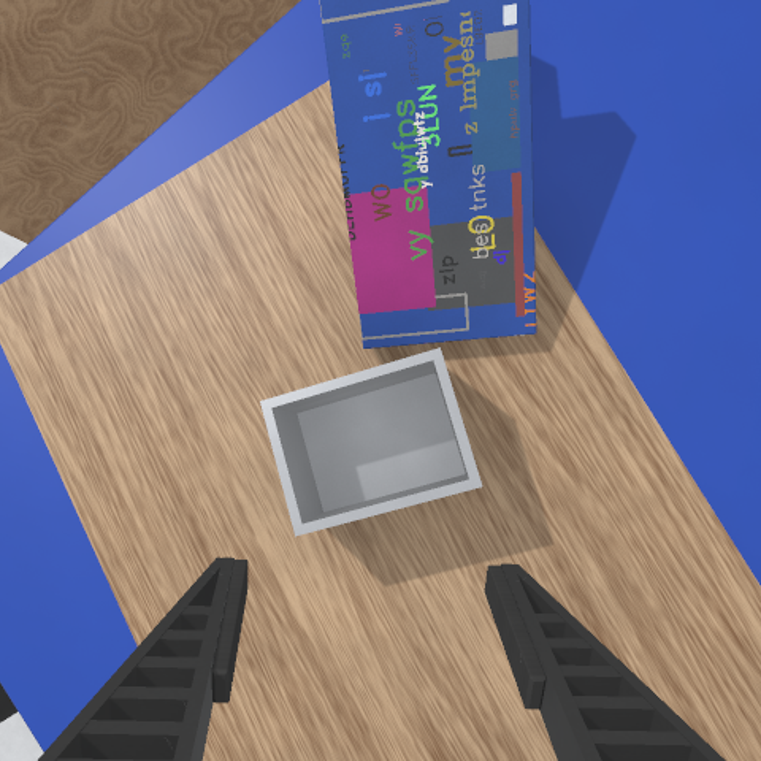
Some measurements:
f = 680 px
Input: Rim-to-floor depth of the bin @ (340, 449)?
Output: 2 in.
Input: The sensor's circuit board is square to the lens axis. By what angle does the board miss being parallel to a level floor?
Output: 8°.
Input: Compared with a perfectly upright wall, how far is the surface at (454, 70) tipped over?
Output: 61°.
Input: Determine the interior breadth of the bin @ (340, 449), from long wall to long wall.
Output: 2 in.
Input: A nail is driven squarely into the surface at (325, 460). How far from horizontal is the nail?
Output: 90°.
